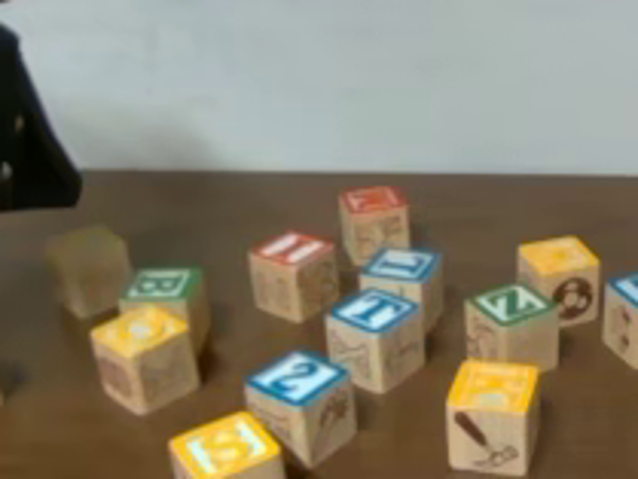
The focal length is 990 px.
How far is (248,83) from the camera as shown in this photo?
0.626 m

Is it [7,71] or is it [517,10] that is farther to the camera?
[517,10]

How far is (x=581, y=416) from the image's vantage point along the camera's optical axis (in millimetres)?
385

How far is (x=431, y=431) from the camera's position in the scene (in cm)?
38.8

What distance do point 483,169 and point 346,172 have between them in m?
0.086

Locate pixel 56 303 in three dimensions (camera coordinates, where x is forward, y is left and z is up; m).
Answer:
(0.517, 0.125, -0.033)

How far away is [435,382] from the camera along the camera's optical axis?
0.417 meters

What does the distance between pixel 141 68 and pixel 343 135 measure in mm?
125

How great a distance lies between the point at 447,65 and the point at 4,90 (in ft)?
0.895

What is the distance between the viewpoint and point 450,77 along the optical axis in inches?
23.47

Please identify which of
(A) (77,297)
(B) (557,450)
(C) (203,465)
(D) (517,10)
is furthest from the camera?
(D) (517,10)

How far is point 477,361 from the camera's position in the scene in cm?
41.0

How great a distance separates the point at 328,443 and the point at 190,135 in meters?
0.315

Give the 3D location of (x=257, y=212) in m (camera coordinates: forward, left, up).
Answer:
(0.595, 0.032, 0.015)

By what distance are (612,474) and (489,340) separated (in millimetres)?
77

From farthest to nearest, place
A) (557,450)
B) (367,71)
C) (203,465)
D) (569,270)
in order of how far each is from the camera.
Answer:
(367,71) → (569,270) → (557,450) → (203,465)

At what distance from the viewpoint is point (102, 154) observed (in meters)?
0.670

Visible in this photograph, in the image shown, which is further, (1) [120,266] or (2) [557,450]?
(1) [120,266]

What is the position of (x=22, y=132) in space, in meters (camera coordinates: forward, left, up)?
(0.449, 0.119, 0.043)

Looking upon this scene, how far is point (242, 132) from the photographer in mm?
642

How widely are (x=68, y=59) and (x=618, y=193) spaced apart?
33.8cm

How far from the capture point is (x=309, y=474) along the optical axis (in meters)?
0.374

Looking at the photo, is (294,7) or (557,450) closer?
(557,450)
